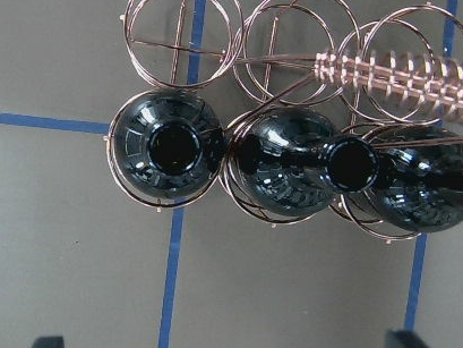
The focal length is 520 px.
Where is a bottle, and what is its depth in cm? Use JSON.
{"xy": [291, 159], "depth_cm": 29.9}
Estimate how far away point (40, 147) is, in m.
0.490
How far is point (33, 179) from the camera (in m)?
0.491
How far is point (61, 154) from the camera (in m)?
0.491
